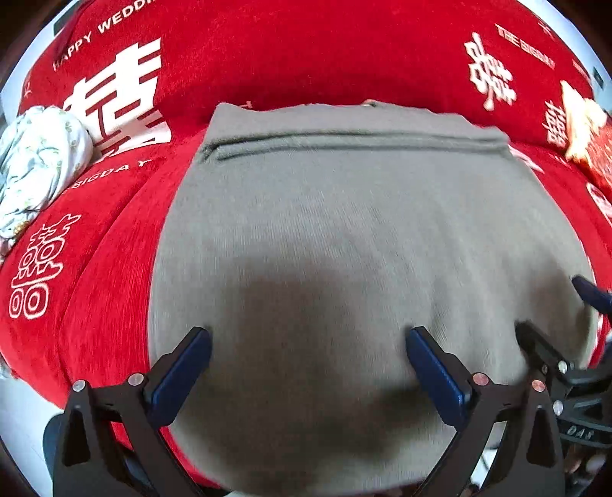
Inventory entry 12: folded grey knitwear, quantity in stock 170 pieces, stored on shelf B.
Question: Find the real distance, not the image one, between the spot at pixel (x=346, y=387) and the grey knitted garment near (x=344, y=237).
Answer: 8.3 centimetres

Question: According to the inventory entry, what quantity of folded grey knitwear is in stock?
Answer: The inventory entry states that 170 pieces are in stock.

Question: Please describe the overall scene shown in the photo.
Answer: A folded grey piece of fabric lies on a red cloth decorated with white lettering and characters. Black gripper fingers with dark blue pads reach in from the lower part of the view, and a crumpled, pale patterned cloth rests at the left.

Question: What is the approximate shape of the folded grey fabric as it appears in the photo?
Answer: Roughly rectangular, with rounded lower corners

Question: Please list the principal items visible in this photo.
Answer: Folded grey fabric, red printed cloth, crumpled patterned cloth, black gripper parts

